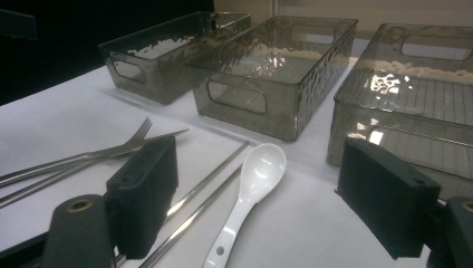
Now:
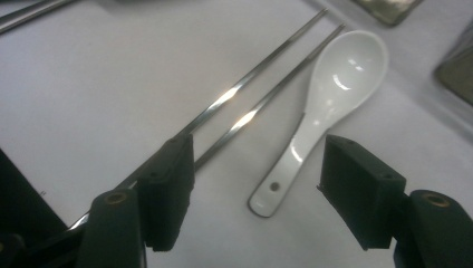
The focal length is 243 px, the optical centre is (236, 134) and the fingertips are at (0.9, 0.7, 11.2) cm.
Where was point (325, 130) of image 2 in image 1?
[253, 204]
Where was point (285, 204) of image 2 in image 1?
out of view
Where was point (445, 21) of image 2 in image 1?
[323, 133]
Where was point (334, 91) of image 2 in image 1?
[255, 178]
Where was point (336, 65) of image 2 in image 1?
[254, 164]
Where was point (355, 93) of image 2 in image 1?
[270, 177]
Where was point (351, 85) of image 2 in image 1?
[267, 174]
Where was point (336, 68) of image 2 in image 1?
[254, 166]
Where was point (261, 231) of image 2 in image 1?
out of view
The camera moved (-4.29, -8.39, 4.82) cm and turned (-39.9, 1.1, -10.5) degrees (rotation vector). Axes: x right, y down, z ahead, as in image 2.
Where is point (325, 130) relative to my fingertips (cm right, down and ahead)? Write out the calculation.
In image 1: (253, 204)
Lens distortion: small
Without the rotation = (253, 204) rotated by (39.9, -1.1, 10.5) degrees = (252, 29)
Parallax in y = 29 - 130 = -101 px
Pixels from centre = 29 - 134 = -105 px
Depth = (focal length * move down - pixels from centre * move ahead) / parallax = (243 * (-8.39) - (-105) * 4.82) / (-101) = (-2038.77 - (-506.1)) / (-101) = -1532.67 / (-101) = 15.2 cm
Right of the camera = (x - centre x) * depth / focal length = (325 - 236) * 15.2 / 243 = 5.6 cm
Down from the camera = (y - centre y) * depth / focal length = (130 - 134) * 15.2 / 243 = -0.3 cm
From the fingertips = (right, down, depth) - fingertips = (5.6, -0.3, 15.2) - (0.9, 0.7, 11.2) = (4.7, -1.0, 4.0) cm
Between the fingers? no
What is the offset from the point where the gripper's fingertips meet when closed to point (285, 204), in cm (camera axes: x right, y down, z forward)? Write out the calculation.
In image 1: out of view, so can't triangulate
Estimated depth ≈ 15.4 cm
Right of the camera = (x - centre x) * depth / focal length = (285 - 236) * 15.4 / 243 = 3.1 cm
Down from the camera = (y - centre y) * depth / focal length = (204 - 134) * 15.4 / 243 = 4.4 cm
From the fingertips = (right, down, depth) - fingertips = (3.1, 4.4, 15.4) - (0.9, 0.7, 11.2) = (2.2, 3.7, 4.2) cm
Between the fingers? no
